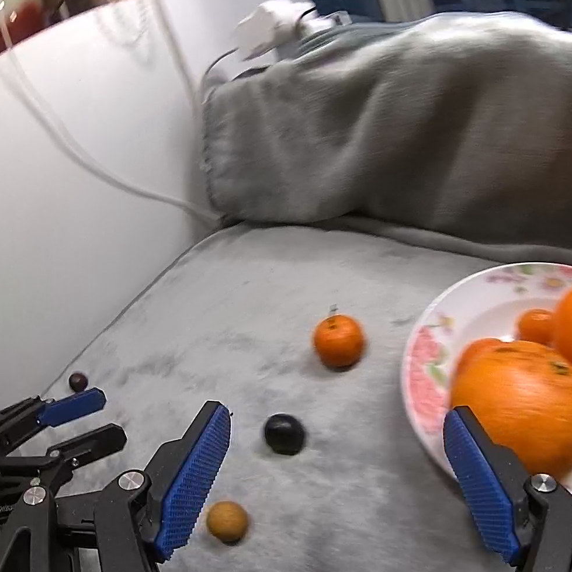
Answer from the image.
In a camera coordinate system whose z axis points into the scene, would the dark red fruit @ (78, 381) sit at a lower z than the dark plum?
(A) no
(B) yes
(A)
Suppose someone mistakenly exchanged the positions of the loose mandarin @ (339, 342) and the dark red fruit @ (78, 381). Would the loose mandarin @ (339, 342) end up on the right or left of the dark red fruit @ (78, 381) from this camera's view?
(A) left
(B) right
(A)
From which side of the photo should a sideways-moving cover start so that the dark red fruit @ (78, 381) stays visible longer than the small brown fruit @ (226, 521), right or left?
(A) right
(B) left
(A)
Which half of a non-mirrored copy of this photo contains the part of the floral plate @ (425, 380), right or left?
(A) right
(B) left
(A)
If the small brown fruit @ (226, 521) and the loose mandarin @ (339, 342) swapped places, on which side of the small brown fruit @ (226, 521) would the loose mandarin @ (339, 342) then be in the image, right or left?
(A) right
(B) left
(B)
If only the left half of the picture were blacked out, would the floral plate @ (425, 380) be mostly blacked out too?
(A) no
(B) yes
(A)
